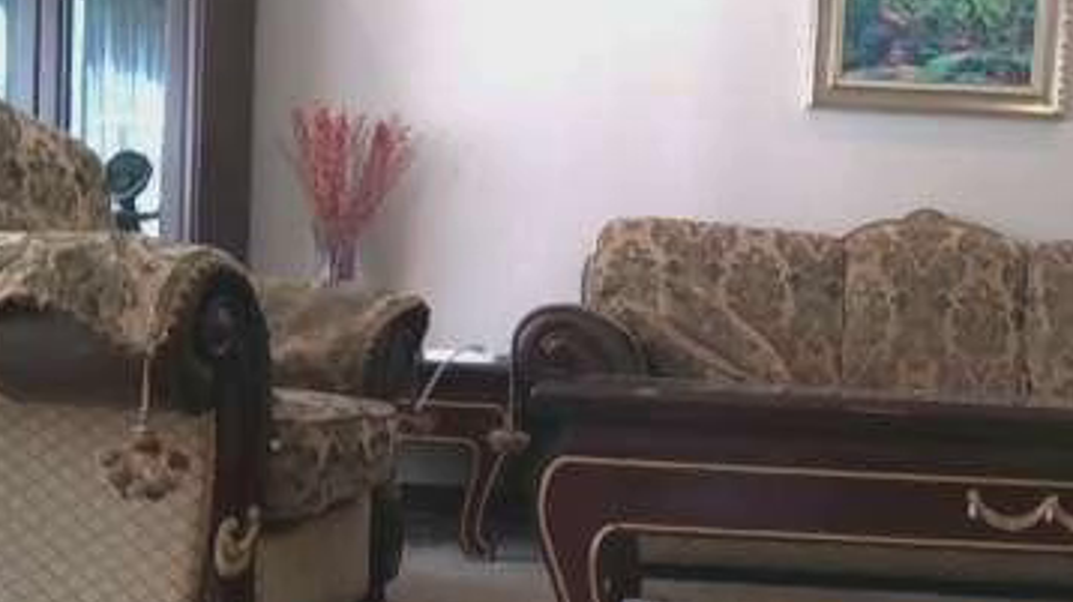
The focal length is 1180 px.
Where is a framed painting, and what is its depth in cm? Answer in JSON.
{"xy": [945, 1], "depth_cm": 363.7}
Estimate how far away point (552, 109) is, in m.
3.71
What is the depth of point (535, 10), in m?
3.70
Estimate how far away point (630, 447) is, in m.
1.65
